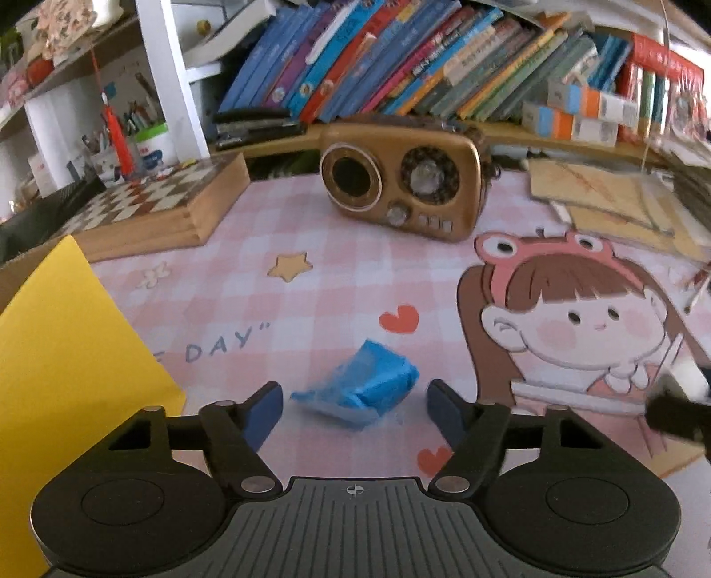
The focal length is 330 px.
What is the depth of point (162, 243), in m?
0.290
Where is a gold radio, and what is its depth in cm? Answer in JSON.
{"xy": [402, 182], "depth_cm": 23.5}
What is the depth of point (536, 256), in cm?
23.4
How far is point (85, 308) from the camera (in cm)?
10.1
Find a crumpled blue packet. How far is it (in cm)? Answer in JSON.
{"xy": [369, 385], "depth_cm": 14.5}
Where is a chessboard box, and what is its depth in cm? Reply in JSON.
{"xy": [151, 205], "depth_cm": 28.3}
